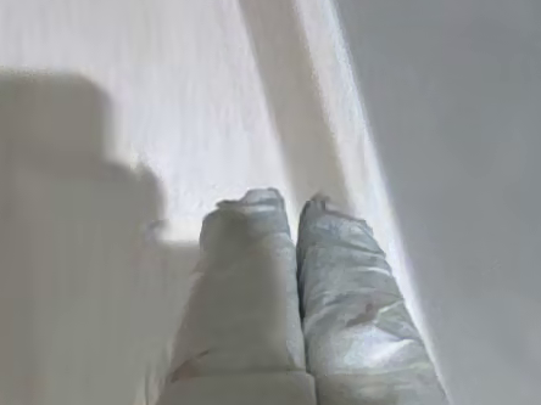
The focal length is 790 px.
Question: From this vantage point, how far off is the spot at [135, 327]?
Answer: About 29.2 cm.

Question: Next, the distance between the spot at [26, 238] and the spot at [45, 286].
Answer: ~1.9 cm

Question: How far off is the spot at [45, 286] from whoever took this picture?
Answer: The camera is 27.7 cm from the spot at [45, 286].

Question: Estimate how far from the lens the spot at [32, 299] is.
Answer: About 27.3 cm.

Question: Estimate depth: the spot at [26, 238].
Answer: I'd say 27.8 cm.

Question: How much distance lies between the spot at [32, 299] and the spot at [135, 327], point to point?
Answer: Roughly 4.1 cm in a straight line.

